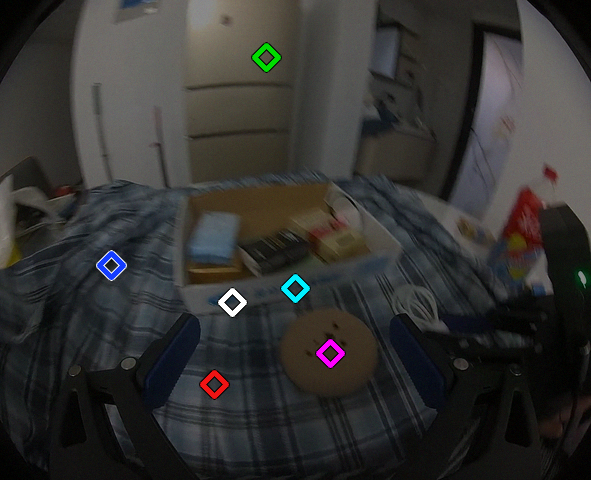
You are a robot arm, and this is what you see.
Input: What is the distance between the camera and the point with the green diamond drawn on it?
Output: ~0.767 m.
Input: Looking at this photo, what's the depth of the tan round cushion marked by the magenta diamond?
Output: ~0.164 m.
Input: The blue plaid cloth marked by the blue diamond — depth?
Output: ~0.216 m.
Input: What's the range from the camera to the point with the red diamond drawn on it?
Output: ~0.146 m.
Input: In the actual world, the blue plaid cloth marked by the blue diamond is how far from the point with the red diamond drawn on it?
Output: ~0.201 m.
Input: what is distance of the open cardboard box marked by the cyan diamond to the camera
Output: ~0.216 m.
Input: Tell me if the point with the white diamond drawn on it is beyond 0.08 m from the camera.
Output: Yes.
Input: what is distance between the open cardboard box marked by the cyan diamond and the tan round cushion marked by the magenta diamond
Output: ~0.073 m.
